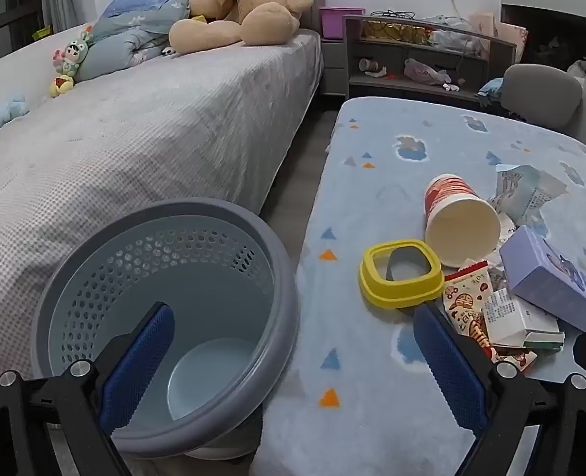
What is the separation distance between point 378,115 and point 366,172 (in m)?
0.216

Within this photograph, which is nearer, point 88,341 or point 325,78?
point 88,341

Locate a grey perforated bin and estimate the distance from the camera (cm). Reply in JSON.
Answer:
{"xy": [181, 320], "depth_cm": 41.7}

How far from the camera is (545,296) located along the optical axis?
0.517 feet

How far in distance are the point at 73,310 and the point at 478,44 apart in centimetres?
189.4

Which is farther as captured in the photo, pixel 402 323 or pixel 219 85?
pixel 219 85

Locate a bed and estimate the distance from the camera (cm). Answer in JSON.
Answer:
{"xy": [122, 151], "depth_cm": 36.9}

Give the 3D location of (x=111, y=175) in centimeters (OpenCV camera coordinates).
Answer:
(-24.5, -8.2, 34.3)

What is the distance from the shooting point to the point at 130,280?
0.338 meters

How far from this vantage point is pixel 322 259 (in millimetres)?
275

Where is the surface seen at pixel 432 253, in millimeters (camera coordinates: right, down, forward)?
(116, 13, 230)

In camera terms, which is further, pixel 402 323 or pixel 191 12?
pixel 191 12

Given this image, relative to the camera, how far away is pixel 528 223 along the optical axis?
0.225 m

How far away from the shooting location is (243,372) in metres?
0.168

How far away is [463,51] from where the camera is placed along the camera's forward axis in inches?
46.54

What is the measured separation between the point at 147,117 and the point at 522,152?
676 mm

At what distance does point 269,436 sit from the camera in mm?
166

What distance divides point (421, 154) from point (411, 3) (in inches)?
64.36

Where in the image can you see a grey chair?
[540,92]

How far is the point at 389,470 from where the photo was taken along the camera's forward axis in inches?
5.50
